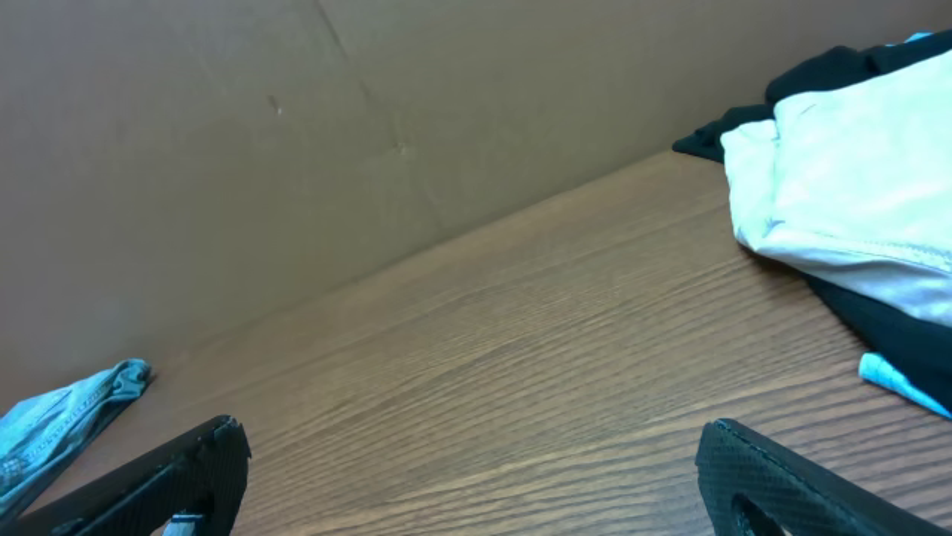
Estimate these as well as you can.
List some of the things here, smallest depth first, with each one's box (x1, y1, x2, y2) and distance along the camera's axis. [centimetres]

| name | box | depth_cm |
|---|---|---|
| black cloth | [802, 274, 952, 411] | 24.0 |
| light blue cloth | [858, 353, 952, 418] | 24.7 |
| white cloth | [721, 52, 952, 326] | 34.0 |
| black cloth | [672, 30, 952, 162] | 50.9 |
| blue denim cloth | [0, 359, 150, 527] | 58.7 |

